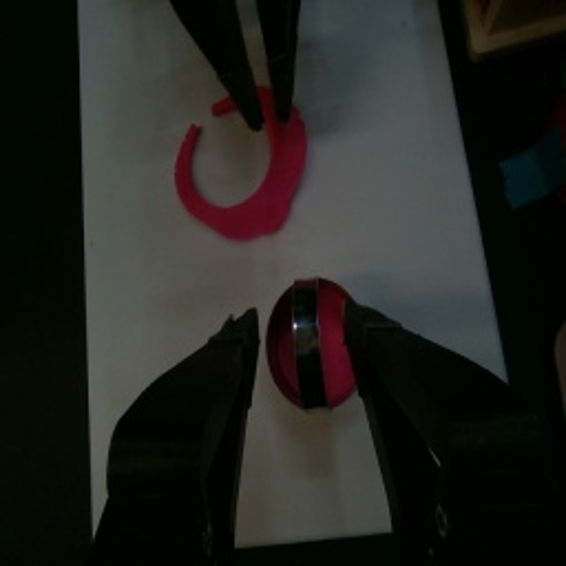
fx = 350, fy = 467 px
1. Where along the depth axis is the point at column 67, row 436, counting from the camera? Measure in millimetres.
Approx. 243 millimetres.
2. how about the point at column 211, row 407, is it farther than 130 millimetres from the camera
No.
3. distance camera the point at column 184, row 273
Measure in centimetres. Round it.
Approx. 24 centimetres.
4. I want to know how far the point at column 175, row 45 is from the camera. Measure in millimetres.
Approx. 264 millimetres.
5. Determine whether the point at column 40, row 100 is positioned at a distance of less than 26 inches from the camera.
Yes.
